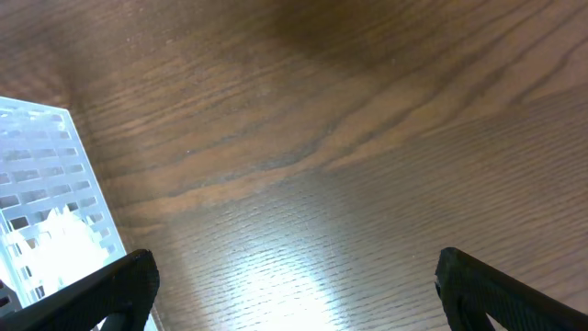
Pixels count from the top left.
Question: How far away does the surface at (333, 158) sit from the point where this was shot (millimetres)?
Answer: 230

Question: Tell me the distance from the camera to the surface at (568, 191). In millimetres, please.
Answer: 219

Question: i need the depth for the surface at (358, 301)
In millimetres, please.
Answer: 239

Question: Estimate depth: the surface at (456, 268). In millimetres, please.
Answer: 90

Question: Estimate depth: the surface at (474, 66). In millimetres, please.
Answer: 216

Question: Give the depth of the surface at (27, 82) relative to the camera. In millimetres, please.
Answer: 241

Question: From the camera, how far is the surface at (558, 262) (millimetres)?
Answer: 225

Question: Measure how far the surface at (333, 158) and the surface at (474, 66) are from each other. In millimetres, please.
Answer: 122

